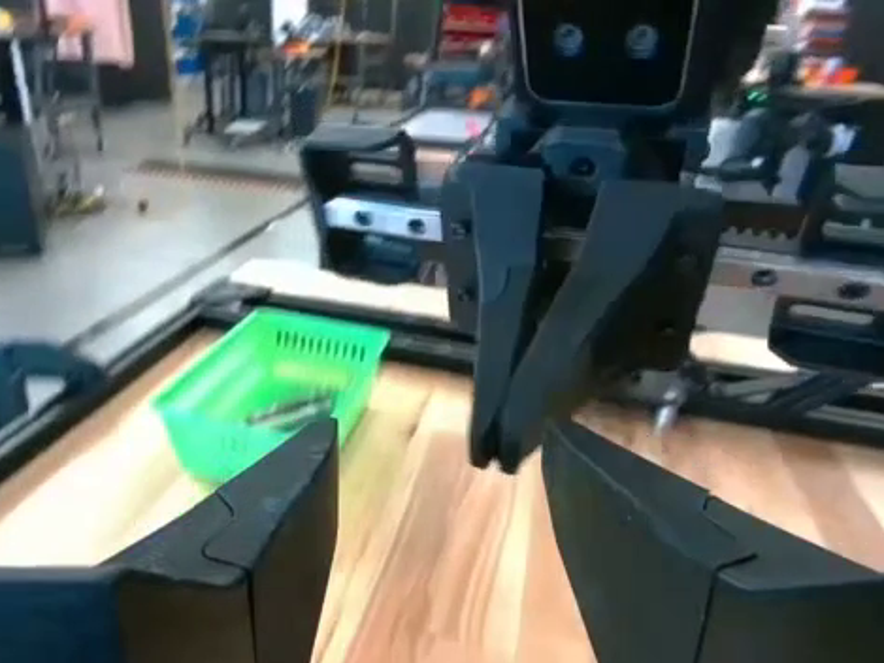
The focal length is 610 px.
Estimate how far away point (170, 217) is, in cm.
378.1
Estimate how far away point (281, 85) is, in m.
5.32
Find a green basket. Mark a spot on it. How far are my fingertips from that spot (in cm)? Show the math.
Where the fingertips would meet: at (451, 450), depth ≈ 11.0 cm
Green basket: at (287, 355), depth ≈ 49.7 cm
Ahead = object depth − fingertip depth = 49.7 − 11.0 = 38.7 cm
Right of the fingertips ≈ -9.7 cm
Down from the fingertips ≈ -1.0 cm
Straight-line distance = √(ahead² + right² + down²) = √(38.7² + (-9.7)² + (-1.0)²) = 39.9 cm
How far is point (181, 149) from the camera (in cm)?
527.8
